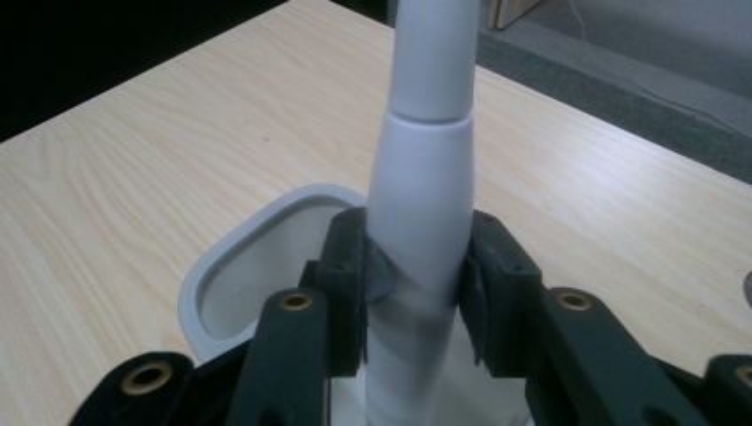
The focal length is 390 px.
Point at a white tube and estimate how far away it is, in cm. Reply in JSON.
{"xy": [421, 178], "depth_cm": 7.8}
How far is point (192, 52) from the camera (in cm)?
41.4
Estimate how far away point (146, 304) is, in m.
0.248
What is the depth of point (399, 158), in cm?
7.8
